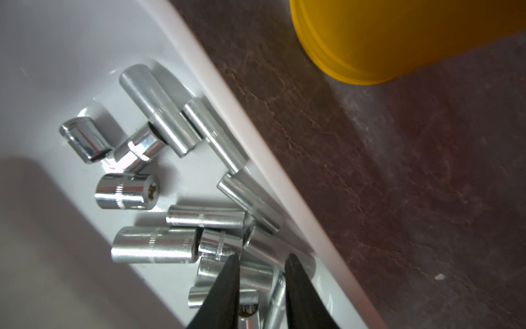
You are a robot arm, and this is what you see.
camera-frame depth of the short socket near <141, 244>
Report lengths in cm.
11.2 centimetres
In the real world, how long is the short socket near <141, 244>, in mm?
51 millimetres
